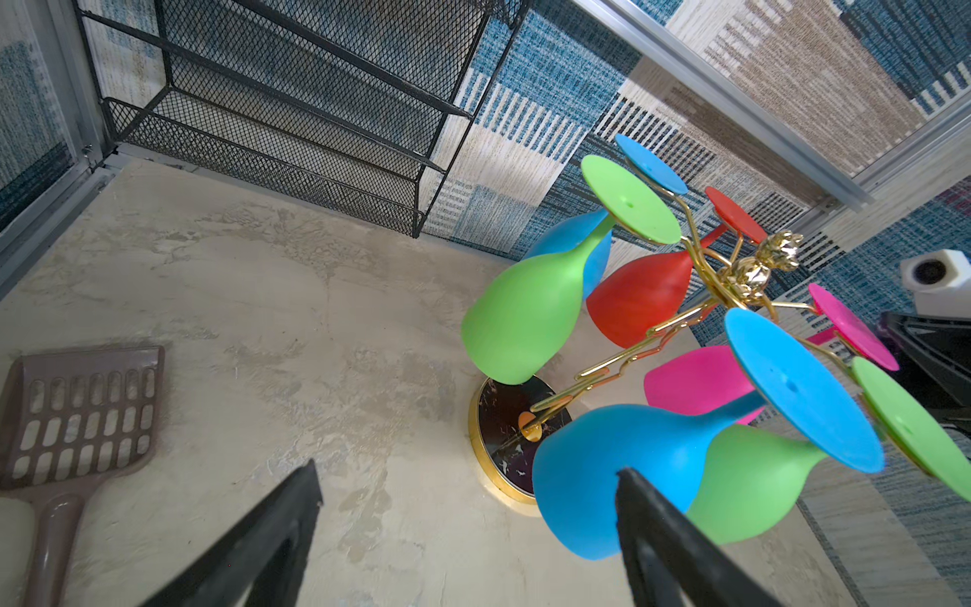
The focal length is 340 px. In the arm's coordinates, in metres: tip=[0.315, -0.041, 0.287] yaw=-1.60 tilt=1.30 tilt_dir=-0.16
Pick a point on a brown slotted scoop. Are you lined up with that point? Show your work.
Brown slotted scoop: pixel (79, 415)
Spot straight below the gripper: below the image
Offset right in the image ≈ -0.209 m
Offset up in the image ≈ 0.100 m
Image right, in the arm's axes = (cos(yaw), sin(yaw)) = (cos(-1.60), sin(-1.60)) = (-0.029, -1.000)
Image up, in the arm's axes = (-sin(yaw), cos(yaw)) = (1.000, -0.029)
Move = offset right * image right + offset up * image up = -0.209 * (-0.029, -1.000) + 0.100 * (1.000, -0.029) = (0.106, 0.206) m
Goal = tip + move = (0.315, -0.041) + (0.106, 0.206) = (0.421, 0.165) m
Distance to move = sqrt(0.106^2 + 0.206^2) = 0.232 m
Lined up (within 0.02 m)? 0.232 >= 0.02, so no
